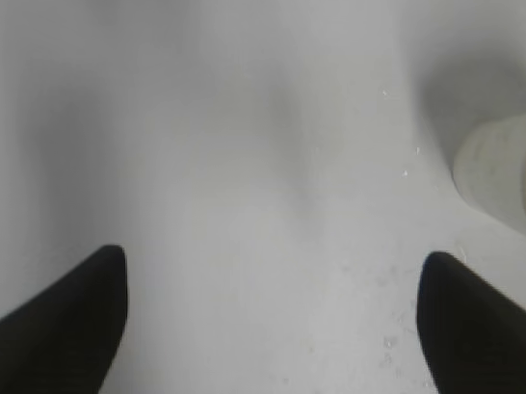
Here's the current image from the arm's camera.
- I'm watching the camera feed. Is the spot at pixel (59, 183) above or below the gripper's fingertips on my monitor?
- above
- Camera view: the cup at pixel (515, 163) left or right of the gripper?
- right
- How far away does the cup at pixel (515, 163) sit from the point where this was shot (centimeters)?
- 19.4 cm
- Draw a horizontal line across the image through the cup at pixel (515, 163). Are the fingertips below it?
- yes
